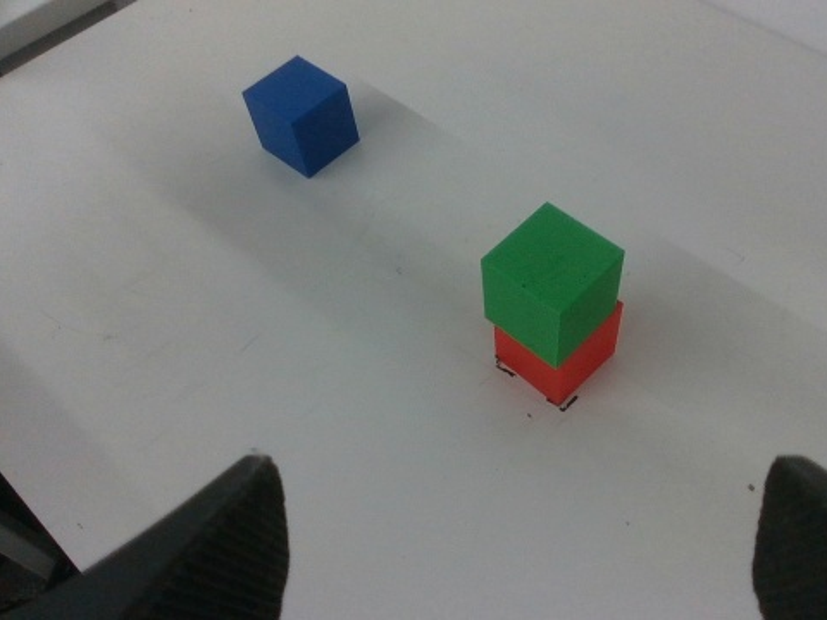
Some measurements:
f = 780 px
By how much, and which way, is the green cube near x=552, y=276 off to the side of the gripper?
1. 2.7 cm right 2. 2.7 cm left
1

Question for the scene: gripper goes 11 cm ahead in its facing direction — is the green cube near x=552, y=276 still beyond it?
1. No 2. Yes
2

